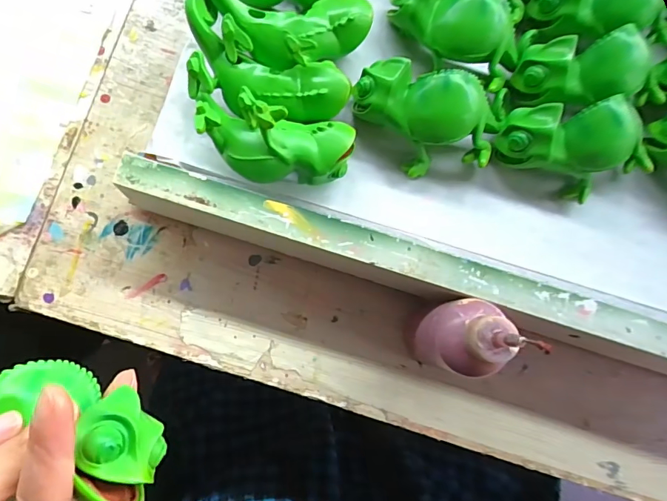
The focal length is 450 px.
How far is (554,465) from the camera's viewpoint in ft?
0.93

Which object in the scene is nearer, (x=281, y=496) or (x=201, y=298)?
(x=201, y=298)

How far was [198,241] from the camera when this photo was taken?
274 millimetres

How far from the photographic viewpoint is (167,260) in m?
0.27

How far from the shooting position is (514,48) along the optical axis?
0.974ft

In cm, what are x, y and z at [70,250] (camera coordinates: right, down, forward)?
(-15.9, 0.0, 26.4)

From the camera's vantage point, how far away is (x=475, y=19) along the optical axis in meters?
0.27

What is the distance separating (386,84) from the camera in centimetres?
25.9

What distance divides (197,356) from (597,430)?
246mm

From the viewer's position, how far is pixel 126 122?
0.920 ft

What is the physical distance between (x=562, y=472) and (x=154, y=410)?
40.0 cm

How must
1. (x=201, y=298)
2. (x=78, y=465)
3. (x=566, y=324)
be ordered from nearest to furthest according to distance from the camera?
1. (x=78, y=465)
2. (x=566, y=324)
3. (x=201, y=298)

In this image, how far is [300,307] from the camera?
27.6 cm

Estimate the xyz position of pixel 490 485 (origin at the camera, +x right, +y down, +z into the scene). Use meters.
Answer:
(0.152, 0.229, 0.457)

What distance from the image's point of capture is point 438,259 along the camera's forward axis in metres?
0.23

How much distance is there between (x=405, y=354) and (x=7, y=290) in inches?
9.46

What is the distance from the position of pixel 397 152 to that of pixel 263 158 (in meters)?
0.09

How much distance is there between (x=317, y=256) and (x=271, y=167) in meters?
0.07

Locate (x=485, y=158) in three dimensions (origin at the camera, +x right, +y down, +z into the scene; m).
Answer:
(0.087, -0.053, 0.270)

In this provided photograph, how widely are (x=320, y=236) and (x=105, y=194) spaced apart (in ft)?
0.47

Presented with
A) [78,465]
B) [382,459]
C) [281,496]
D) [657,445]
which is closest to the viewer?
[78,465]

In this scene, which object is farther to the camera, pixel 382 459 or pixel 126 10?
pixel 382 459

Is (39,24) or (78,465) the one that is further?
(39,24)
